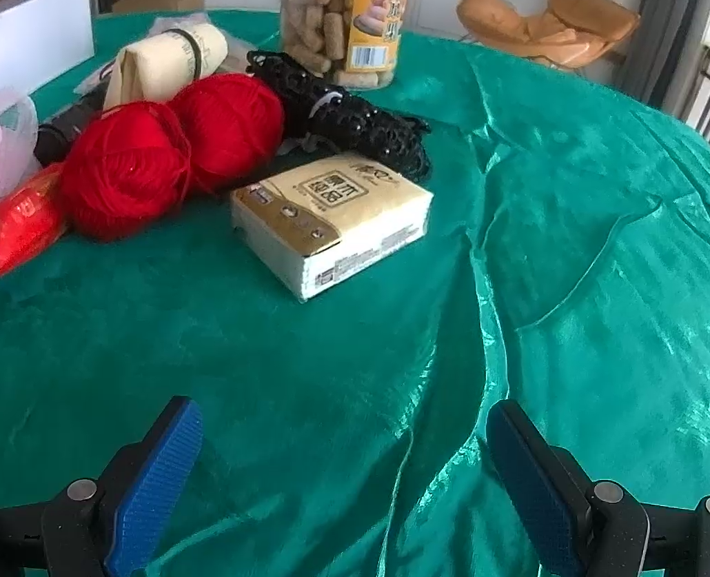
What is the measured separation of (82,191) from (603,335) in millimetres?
237

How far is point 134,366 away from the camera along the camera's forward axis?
13.5cm

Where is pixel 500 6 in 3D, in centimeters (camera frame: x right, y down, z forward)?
(73.6, -139.8, 169.2)

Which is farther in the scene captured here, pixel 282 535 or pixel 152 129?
pixel 152 129

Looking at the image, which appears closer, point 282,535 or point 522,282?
point 282,535

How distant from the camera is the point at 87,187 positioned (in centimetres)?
14.6

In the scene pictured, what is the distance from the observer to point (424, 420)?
0.136 meters

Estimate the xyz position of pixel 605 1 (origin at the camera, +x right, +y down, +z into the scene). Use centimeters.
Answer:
(123.9, -139.6, 146.0)

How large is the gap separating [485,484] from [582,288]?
0.119 metres

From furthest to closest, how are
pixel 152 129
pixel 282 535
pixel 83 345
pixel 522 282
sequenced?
pixel 522 282 → pixel 152 129 → pixel 83 345 → pixel 282 535

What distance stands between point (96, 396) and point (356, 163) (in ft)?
0.491

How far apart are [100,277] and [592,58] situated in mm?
2105

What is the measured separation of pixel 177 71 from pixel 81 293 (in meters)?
0.142

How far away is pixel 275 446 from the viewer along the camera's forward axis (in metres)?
0.124

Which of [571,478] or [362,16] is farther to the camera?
[362,16]

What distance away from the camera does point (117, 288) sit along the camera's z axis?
158mm

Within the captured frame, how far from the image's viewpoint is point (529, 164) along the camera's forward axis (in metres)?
0.277

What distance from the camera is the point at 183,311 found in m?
0.155

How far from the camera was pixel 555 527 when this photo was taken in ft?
0.222

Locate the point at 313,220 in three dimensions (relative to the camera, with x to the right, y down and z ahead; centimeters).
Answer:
(-1.6, -2.6, 16.1)

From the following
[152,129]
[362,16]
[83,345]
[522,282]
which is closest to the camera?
[83,345]

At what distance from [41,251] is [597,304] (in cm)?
27.4

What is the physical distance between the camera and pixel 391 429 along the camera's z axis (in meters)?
0.133
